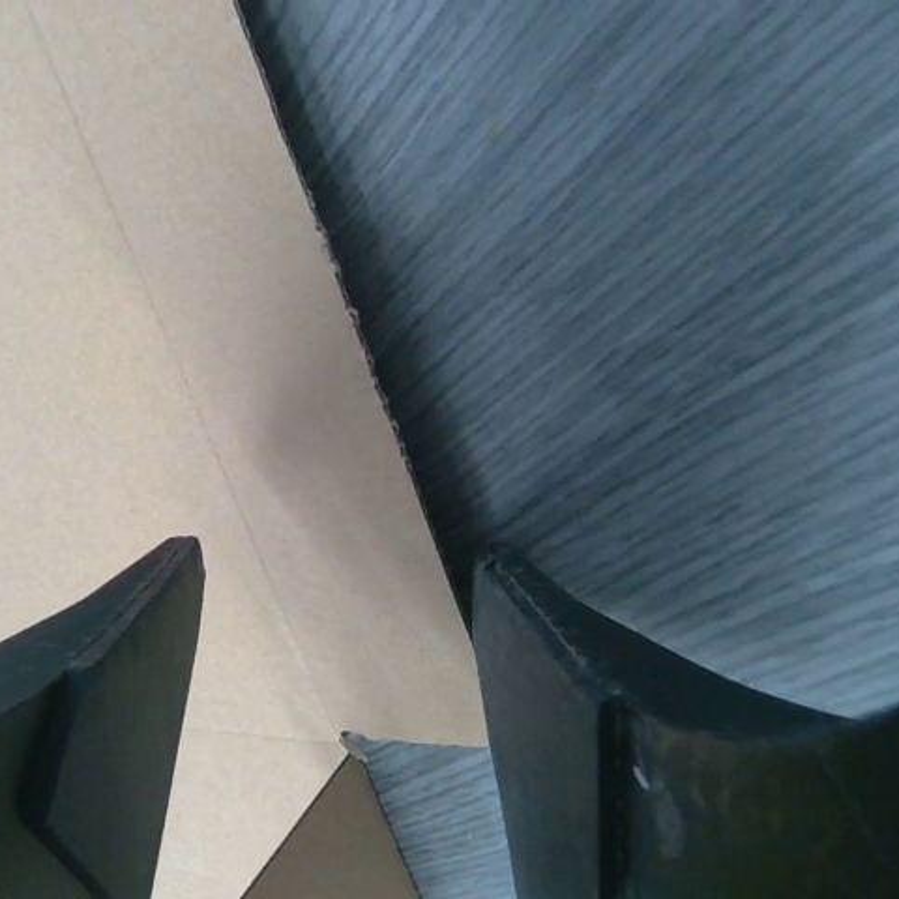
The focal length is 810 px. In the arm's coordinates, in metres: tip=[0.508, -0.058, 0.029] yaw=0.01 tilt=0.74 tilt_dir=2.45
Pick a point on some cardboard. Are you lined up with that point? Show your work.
Cardboard: at (23, 366)
Where the gripper would land if lowered vertically: (375, 525)
Gap right in the picture ≈ -0.106 m
Gap up in the picture ≈ 0.014 m
Picture right, in the arm's axes = (cos(yaw), sin(yaw)) = (cos(0.01), sin(0.01)) = (1.000, 0.010)
Picture up, in the arm's axes = (-sin(yaw), cos(yaw)) = (-0.010, 1.000)
Move = gap right × picture right + gap up × picture up = -0.106 × (1.000, 0.010) + 0.014 × (-0.010, 1.000) = (-0.106, 0.013) m
New position = tip + move = (0.508, -0.058) + (-0.106, 0.013) = (0.402, -0.045) m
Length of the move = √((-0.106)² + 0.013²) = 0.107 m
Lined up (within 0.02 m)? 0.107 ≥ 0.02, so no
